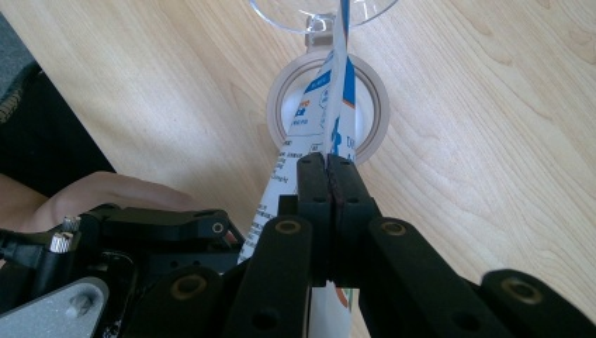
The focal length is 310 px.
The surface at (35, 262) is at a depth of 10.3 centimeters.
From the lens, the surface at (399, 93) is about 28.4 centimeters away.
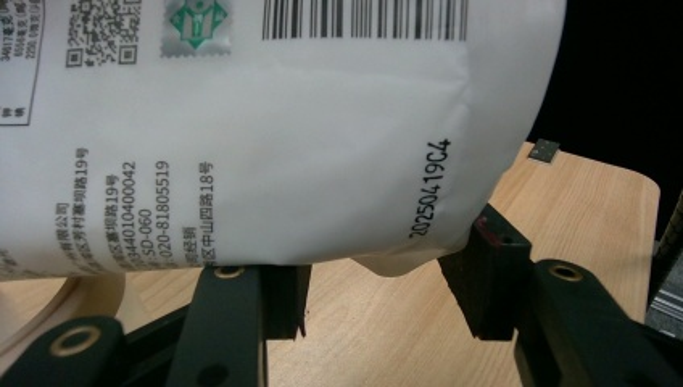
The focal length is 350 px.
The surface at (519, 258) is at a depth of 7.0 centimeters.
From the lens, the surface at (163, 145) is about 5.8 centimeters away.
